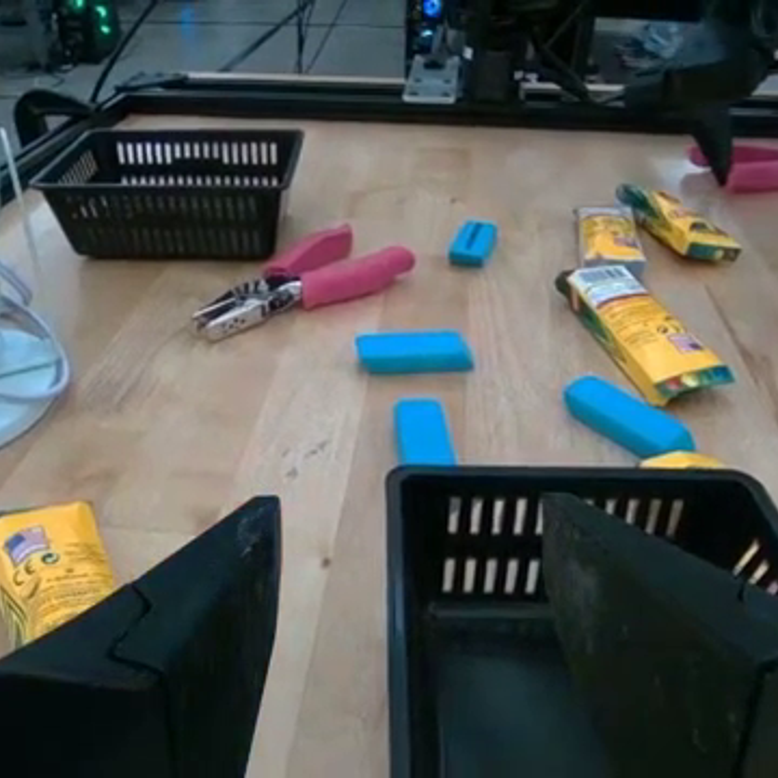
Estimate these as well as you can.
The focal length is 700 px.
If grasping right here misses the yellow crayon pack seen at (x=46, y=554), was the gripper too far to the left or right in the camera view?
right
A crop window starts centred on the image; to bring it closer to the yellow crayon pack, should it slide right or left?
left
